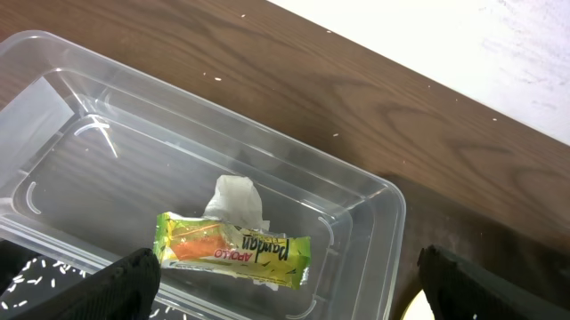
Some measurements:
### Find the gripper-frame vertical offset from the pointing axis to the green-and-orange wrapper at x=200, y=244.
down by 3.8in

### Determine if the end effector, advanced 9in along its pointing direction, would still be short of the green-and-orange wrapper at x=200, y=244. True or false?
false

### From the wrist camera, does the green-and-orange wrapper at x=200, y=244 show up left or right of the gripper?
left

